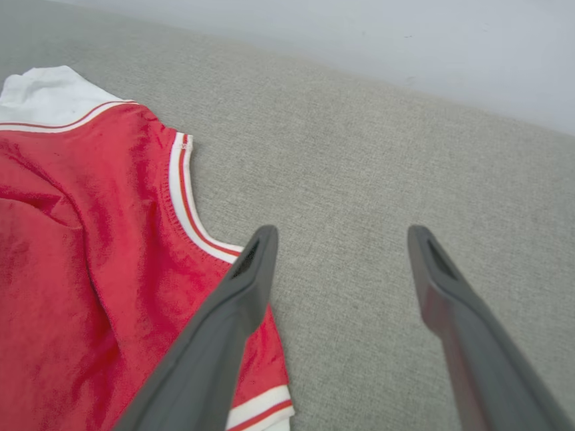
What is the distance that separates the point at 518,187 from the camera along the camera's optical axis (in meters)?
0.268

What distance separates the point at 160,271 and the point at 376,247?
15.1cm

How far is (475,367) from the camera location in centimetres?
5.9

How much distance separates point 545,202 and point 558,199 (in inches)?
0.62

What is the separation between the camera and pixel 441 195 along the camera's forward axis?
26.5cm

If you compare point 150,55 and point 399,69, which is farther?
point 399,69

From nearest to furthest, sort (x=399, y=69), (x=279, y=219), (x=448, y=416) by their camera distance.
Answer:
(x=448, y=416) < (x=279, y=219) < (x=399, y=69)

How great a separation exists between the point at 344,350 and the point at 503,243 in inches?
6.05

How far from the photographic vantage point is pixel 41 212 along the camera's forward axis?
0.235m

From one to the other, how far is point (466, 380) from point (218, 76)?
38.8 cm

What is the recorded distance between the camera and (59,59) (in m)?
0.415

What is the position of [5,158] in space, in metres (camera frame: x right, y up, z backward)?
(-0.213, 0.043, -0.272)

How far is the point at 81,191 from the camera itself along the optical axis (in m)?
0.257

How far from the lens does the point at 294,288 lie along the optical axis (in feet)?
0.749

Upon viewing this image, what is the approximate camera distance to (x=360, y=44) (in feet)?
1.696

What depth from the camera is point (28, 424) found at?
182mm

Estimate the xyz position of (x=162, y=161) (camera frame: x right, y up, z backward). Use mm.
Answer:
(-102, 45, -286)

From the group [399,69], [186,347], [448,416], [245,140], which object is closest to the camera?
[186,347]

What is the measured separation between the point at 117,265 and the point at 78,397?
0.076 metres

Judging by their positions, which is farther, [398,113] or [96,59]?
[96,59]

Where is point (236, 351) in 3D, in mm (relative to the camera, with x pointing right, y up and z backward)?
(-12, -32, -78)

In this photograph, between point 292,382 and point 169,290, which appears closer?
point 292,382

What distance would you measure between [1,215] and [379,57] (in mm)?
513
